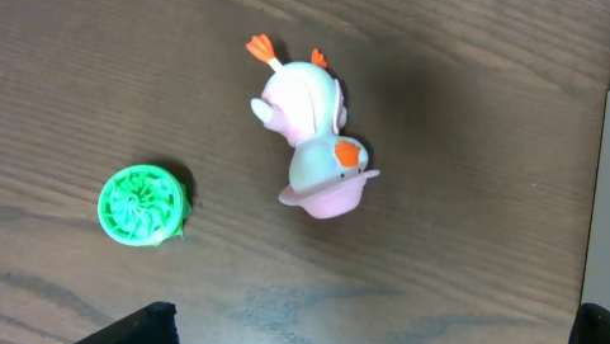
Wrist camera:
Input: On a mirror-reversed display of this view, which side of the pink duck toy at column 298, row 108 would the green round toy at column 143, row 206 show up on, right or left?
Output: right
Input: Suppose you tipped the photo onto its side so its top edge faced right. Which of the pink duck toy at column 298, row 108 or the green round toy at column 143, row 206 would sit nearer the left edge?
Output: the green round toy
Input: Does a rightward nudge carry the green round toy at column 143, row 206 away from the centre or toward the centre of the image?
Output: toward the centre
